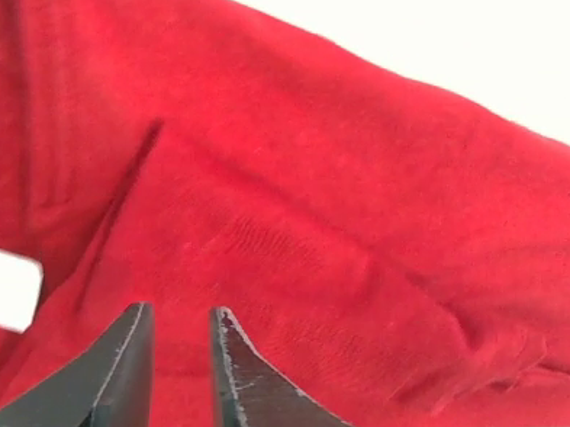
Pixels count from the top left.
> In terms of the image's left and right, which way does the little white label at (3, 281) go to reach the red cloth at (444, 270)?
Right.
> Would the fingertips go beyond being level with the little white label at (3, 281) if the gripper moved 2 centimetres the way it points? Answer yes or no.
No.
